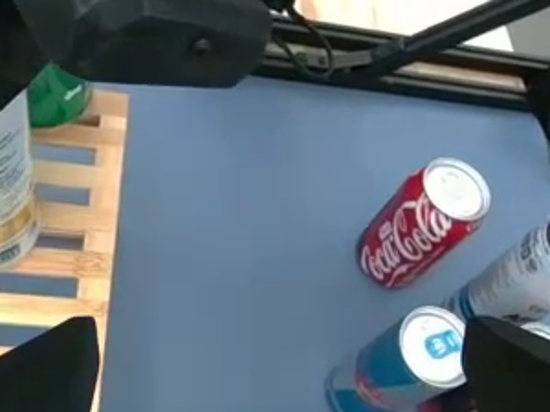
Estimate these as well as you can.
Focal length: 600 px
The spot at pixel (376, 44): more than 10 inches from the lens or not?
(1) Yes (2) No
1

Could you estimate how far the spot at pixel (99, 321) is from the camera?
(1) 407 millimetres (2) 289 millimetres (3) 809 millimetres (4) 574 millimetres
2

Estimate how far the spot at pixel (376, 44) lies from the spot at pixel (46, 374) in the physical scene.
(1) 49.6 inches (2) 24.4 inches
2

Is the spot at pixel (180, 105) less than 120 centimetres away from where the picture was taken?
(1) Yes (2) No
1

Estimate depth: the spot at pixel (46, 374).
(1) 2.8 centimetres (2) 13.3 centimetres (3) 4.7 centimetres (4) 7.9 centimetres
4

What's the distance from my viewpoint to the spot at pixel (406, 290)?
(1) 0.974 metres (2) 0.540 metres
2

